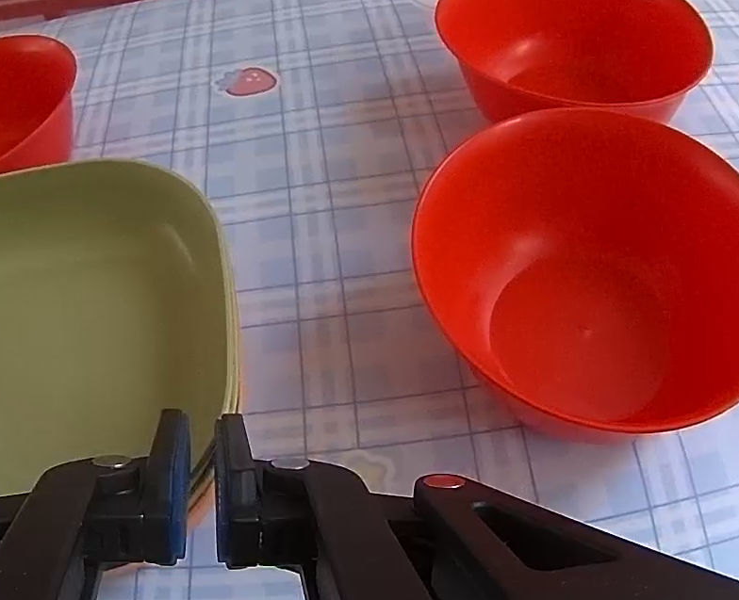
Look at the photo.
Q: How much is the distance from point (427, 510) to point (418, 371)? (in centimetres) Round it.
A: 14 centimetres.
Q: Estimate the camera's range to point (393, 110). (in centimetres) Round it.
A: 31 centimetres.
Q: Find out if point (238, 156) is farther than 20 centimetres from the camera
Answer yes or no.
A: Yes.
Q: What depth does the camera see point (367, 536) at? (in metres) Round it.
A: 0.08 metres.
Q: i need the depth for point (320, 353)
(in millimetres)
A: 236 millimetres.
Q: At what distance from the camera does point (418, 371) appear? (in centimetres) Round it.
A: 23 centimetres.
